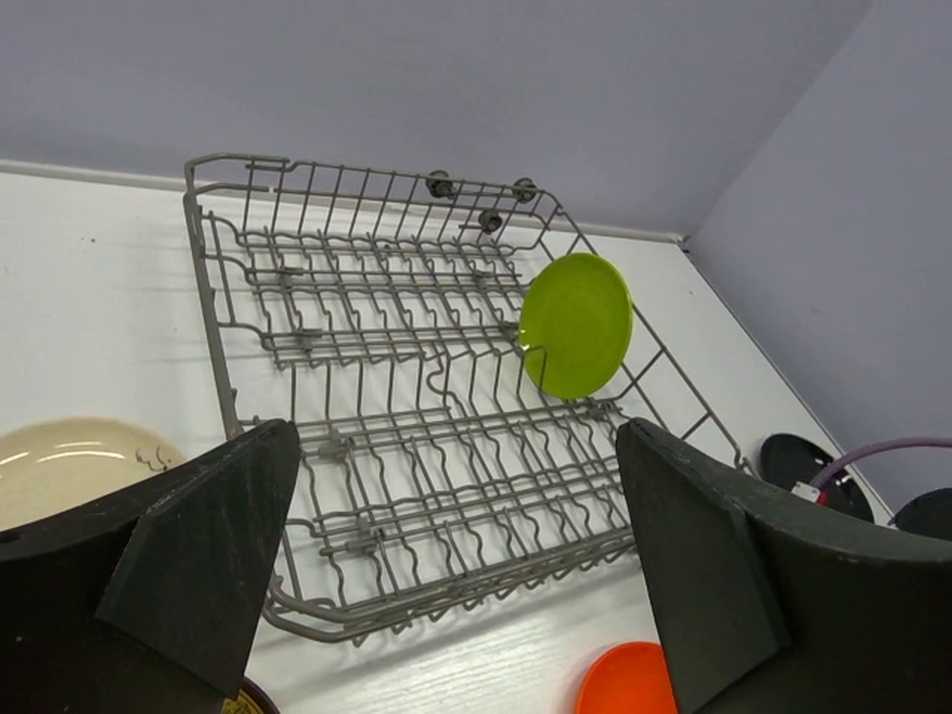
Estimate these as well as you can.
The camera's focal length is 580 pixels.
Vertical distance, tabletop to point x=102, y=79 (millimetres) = 92
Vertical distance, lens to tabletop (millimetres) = 416
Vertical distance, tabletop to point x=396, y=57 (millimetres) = 176
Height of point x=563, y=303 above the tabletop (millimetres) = 77
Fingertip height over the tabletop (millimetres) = 302
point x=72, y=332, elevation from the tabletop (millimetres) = 0
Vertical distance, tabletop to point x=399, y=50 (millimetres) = 184
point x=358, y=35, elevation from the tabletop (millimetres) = 189
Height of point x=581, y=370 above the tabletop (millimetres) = 56
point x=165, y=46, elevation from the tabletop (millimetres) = 136
